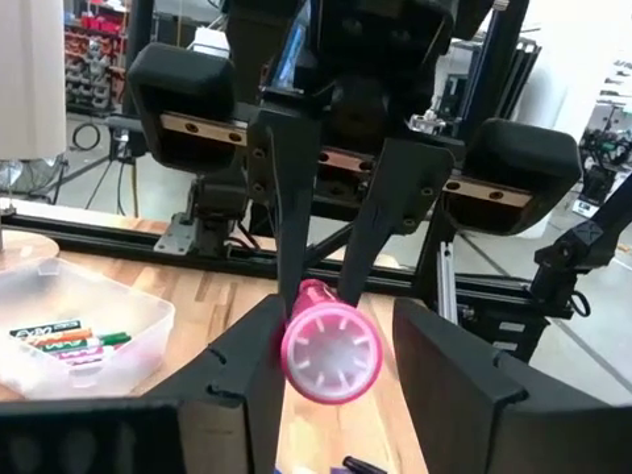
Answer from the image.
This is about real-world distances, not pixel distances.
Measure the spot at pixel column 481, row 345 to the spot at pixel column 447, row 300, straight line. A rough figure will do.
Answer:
59 centimetres
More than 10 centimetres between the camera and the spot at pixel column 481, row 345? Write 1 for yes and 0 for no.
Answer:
0
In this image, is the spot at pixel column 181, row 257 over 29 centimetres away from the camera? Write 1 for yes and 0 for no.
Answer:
1
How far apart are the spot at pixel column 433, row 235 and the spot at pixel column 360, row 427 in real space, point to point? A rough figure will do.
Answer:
35 centimetres
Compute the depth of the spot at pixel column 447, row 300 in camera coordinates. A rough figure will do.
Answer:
64 centimetres
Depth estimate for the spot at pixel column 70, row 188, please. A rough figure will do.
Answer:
292 centimetres
